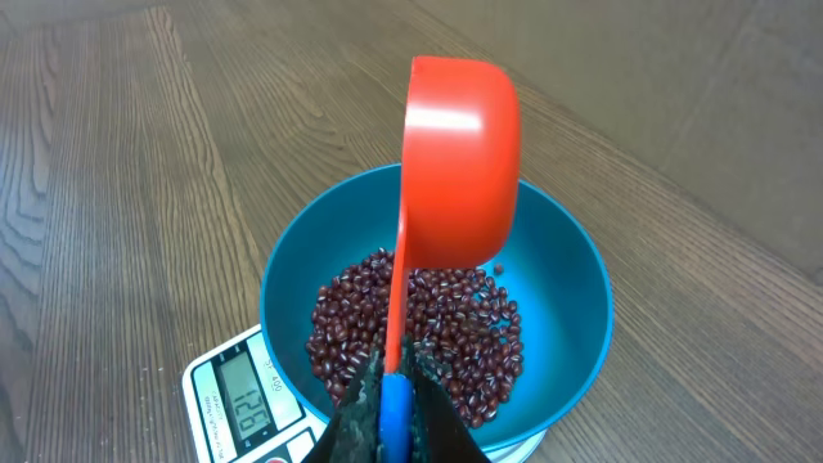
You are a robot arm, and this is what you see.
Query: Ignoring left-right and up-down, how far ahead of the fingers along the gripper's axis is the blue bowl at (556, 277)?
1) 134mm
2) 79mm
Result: 1)
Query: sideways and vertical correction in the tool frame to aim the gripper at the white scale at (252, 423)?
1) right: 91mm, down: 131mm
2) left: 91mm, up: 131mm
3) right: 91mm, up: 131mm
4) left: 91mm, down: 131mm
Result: 4)
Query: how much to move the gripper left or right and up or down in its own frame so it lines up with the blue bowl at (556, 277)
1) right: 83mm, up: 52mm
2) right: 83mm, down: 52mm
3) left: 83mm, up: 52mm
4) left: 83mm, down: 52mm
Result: 2)
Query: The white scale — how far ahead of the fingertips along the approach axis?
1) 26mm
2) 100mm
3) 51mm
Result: 2)
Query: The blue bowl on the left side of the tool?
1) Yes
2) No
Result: 2)
